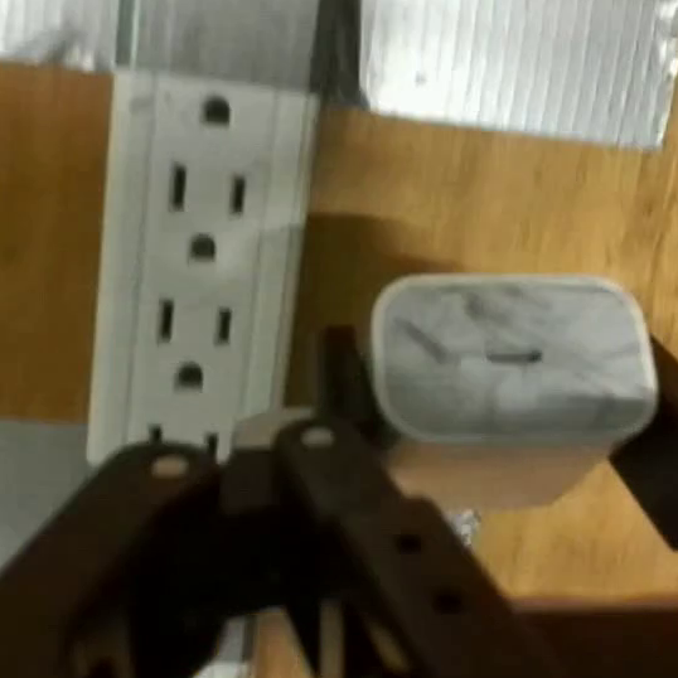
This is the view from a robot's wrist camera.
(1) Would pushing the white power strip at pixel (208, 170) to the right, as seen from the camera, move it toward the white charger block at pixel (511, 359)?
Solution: yes
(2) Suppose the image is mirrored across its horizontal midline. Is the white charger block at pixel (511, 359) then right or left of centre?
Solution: right
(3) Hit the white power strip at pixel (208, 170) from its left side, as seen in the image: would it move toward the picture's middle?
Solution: yes
